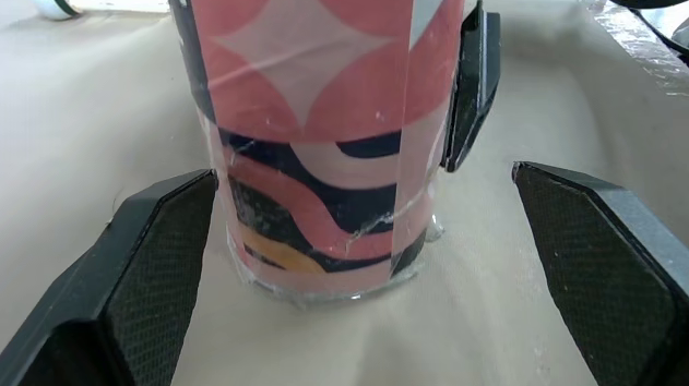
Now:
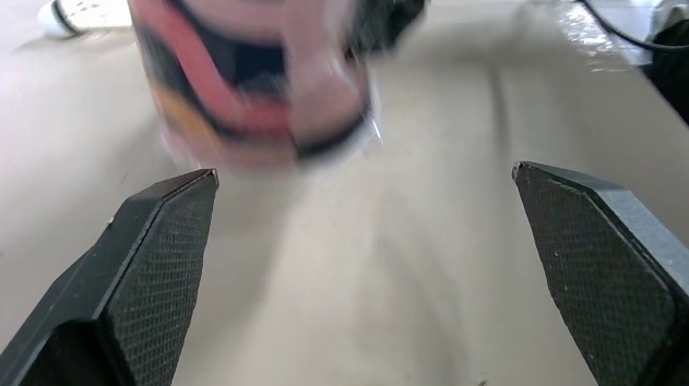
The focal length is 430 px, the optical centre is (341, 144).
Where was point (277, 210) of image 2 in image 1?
hidden
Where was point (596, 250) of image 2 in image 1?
on the gripper
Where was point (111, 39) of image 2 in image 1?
[113, 23]
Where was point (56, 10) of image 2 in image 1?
out of view
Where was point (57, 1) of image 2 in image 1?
out of view
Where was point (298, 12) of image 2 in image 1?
moved
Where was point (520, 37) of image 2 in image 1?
[574, 41]
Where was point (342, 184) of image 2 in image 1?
hidden
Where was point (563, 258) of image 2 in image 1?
on the gripper
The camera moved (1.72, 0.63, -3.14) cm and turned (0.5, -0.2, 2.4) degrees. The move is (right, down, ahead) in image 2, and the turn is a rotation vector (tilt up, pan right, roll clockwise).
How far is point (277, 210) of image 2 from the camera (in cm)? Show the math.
In image 1: hidden, so can't triangulate
Depth ~ 16.9 cm
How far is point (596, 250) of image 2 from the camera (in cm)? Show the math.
In image 1: it moves with the camera, so can't triangulate
Depth ~ 7.1 cm
